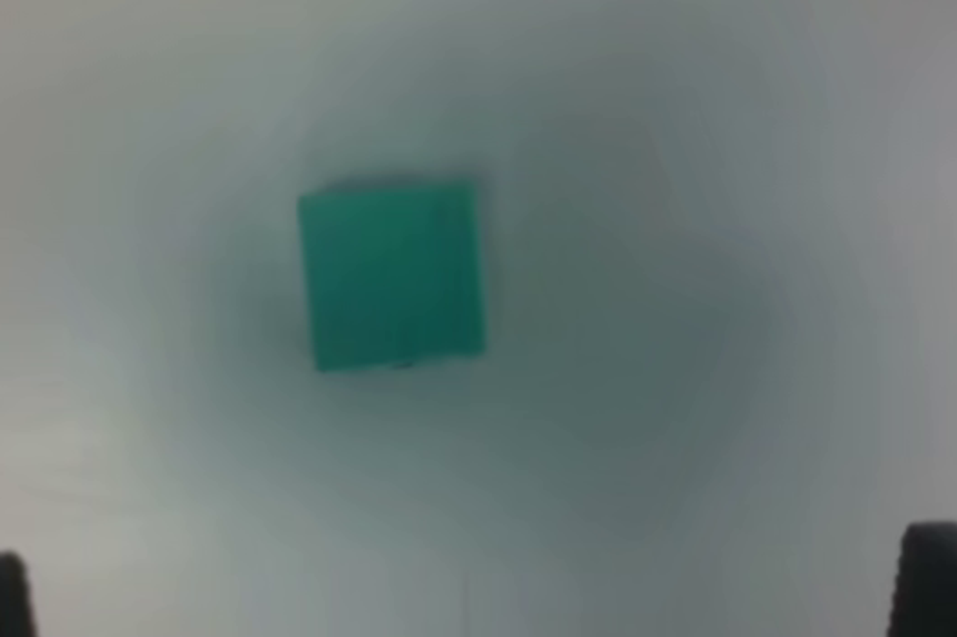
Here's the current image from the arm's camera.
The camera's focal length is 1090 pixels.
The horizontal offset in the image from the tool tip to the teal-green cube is 8 millimeters left.
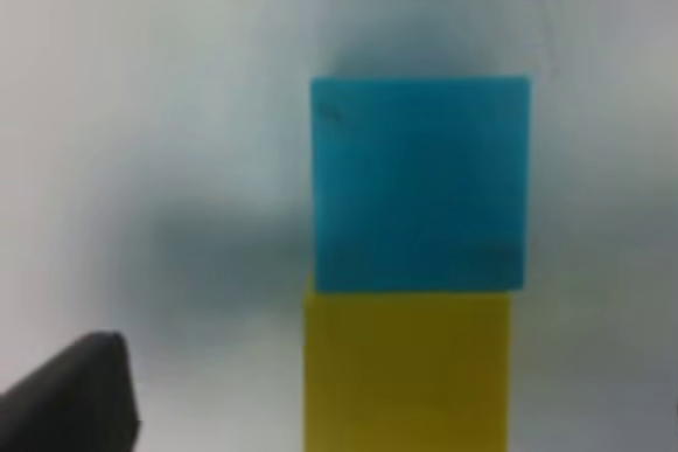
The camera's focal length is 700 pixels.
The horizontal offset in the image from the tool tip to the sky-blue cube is 5 millimeters right.
